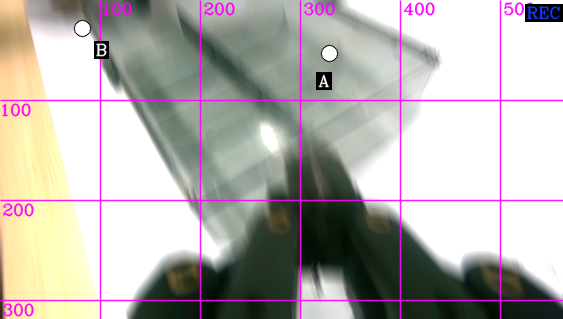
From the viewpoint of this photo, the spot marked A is 17.6 cm away.
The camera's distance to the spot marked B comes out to 26.7 cm.
